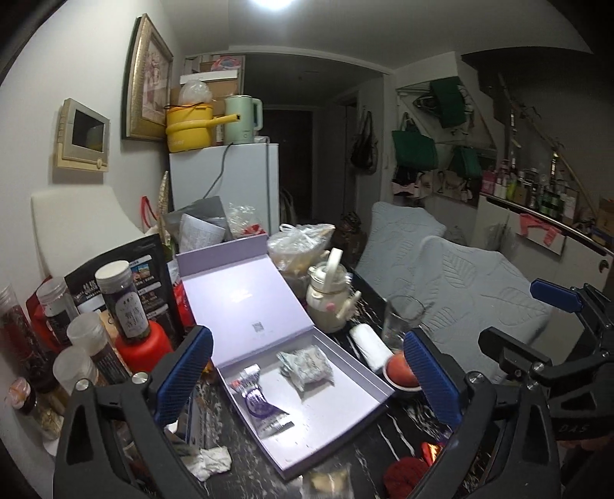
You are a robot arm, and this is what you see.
Operator: Depth reading at the open lilac box seen at (x=347, y=417)?
Robot: 0.337 m
Operator: From the camera, how far is the purple-and-silver sachet seen at (x=263, y=407)?
Robot: 0.319 m
Operator: What distance is point (x=270, y=382) from the camera at?
Robot: 0.408 m
Operator: please estimate depth for the small dish seen at (x=401, y=372)
Robot: 0.342 m
Operator: Out of the pale wrapped soft packet seen at (x=307, y=367) and point (x=344, y=180), which one is the farther away?
Robot: Point (x=344, y=180)
